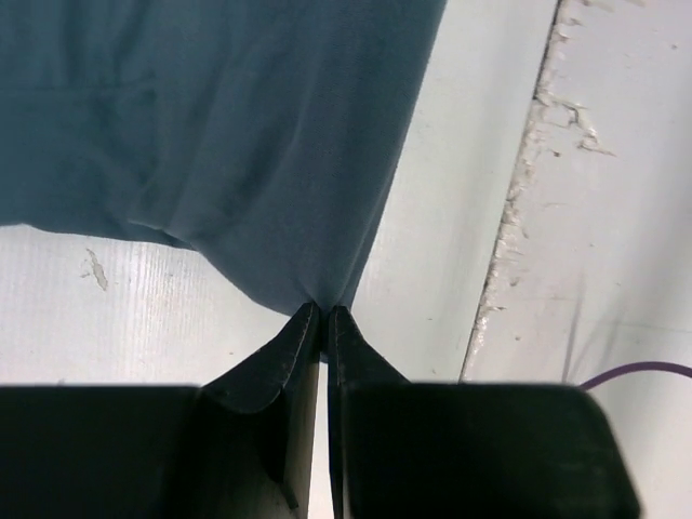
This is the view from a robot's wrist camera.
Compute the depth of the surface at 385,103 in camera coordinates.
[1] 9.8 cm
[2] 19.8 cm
2
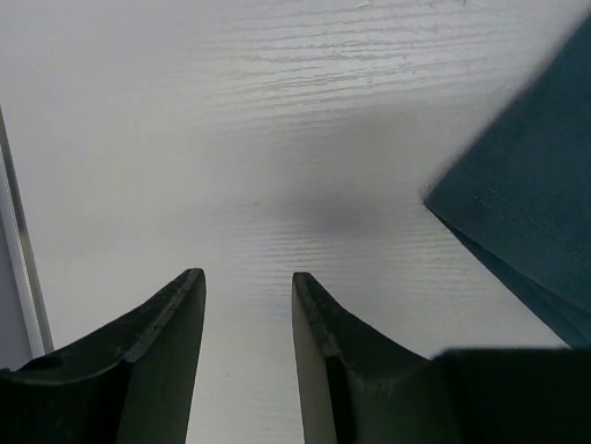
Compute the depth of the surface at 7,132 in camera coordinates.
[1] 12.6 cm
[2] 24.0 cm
2
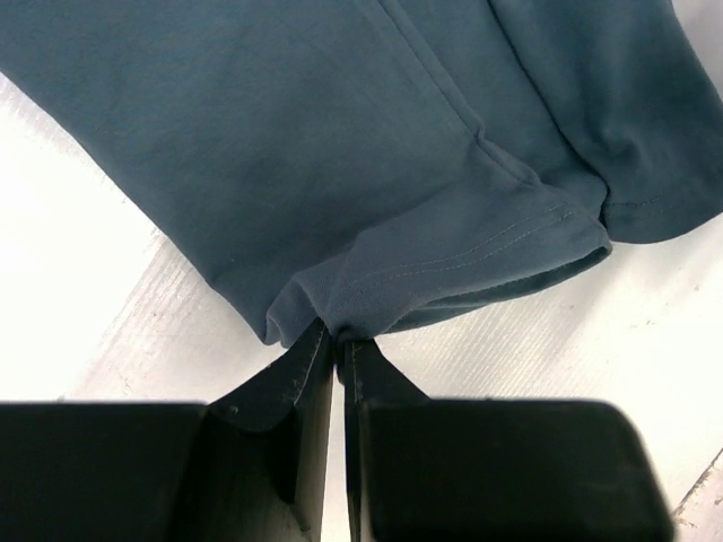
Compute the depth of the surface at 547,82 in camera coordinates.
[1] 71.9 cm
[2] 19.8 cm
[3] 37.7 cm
2
